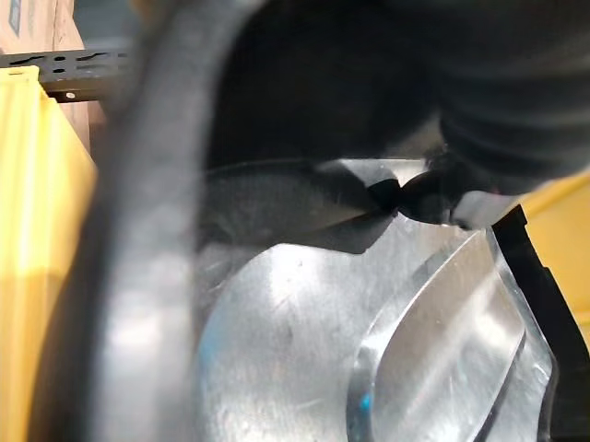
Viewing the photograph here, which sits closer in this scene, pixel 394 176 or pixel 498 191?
pixel 498 191

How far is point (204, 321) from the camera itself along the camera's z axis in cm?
7.4

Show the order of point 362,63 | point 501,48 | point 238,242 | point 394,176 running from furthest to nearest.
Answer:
point 394,176 → point 238,242 → point 362,63 → point 501,48

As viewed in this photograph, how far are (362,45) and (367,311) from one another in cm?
8.3

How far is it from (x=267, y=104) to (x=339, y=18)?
24 millimetres

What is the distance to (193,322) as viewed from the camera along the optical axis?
2.87 inches

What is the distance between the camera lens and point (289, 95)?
67 millimetres

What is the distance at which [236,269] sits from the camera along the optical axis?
0.273 feet

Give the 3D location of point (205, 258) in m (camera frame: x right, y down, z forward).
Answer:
(-0.028, 0.008, 0.078)

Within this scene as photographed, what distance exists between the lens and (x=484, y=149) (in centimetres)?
5.4

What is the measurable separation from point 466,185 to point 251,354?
0.074 meters

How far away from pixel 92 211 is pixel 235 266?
0.151 ft

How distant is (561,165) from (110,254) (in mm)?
75

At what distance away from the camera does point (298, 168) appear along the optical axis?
0.301ft

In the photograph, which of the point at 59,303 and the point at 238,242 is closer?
the point at 59,303

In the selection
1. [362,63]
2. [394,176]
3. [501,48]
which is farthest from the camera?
[394,176]

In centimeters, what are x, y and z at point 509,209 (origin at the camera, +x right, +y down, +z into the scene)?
(5.2, -0.5, 7.1)

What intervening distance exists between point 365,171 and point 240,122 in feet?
0.169

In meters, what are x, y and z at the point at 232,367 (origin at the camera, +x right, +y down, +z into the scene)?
(-0.019, 0.037, 0.075)

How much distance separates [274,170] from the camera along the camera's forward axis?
8.8 centimetres

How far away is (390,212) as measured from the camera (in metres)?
0.110

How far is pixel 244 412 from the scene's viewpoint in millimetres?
73

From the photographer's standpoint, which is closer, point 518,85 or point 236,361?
point 518,85
